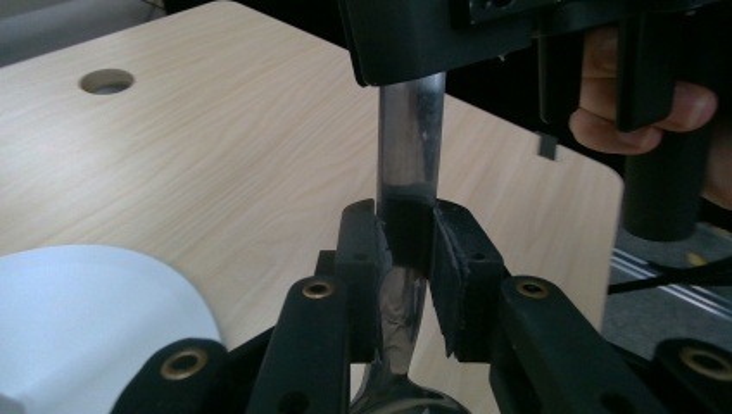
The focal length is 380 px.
Checking: how far is the point at column 99, row 171 from my camera right now?
[A] 62.4 cm [B] 31.4 cm

B

Which is farther out, the point at column 204, row 30 or the point at column 175, row 264?
[A] the point at column 175, row 264 [B] the point at column 204, row 30

B

Find out if the point at column 546, row 245 is farther than 10 cm from the camera
[A] Yes [B] No

A

between the point at column 126, row 154 and the point at column 399, row 254 which is further from camera
[A] the point at column 399, row 254 [B] the point at column 126, row 154

B

I need the actual distance from the point at column 204, row 30 to the point at column 399, row 254, not the on-screen one.
[A] 35.9 cm [B] 17.2 cm [C] 24.9 cm [D] 52.0 cm

D

Say the depth of the point at column 492, row 280.
[A] 35.2 cm [B] 75.9 cm [C] 16.3 cm [D] 7.5 cm

D

